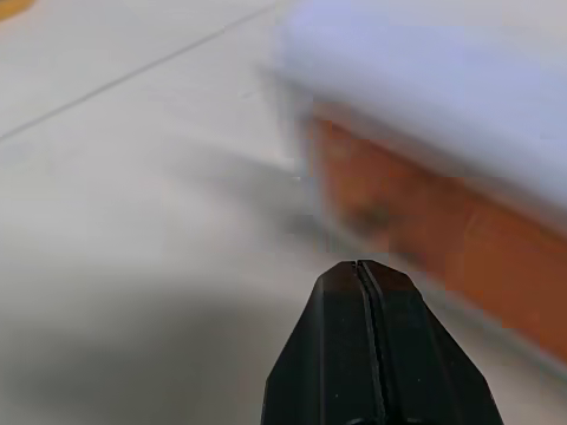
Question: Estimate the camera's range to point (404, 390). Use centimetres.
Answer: About 5.8 centimetres.

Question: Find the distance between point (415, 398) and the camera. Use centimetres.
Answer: Roughly 5.7 centimetres.

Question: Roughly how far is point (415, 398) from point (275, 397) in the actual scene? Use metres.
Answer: 0.019 metres or so.

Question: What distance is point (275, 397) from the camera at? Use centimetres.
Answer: Looks like 6.3 centimetres.

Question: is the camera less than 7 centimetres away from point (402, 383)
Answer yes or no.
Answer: Yes

